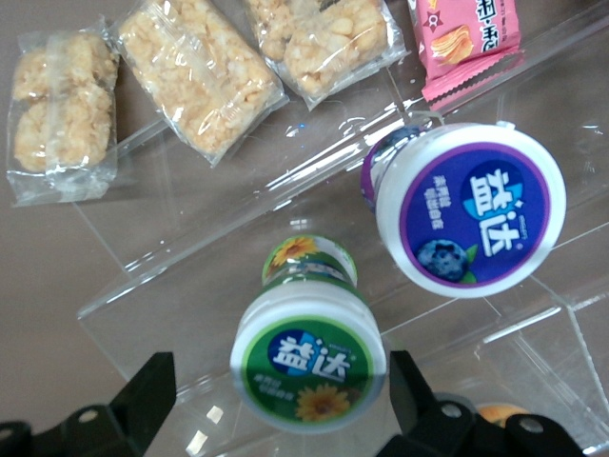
Q1. Point 87,144 — depth?
A1. Around 0.231 m.

Q2. The green gum located at 308,354 — depth?
A2. Around 0.124 m.

Q3. The blue-lidded canister located at 466,210 — depth?
A3. Around 0.109 m.

Q4. Point 335,100 — depth?
A4. Around 0.258 m.

Q5. Point 64,331 — depth?
A5. Around 0.319 m.

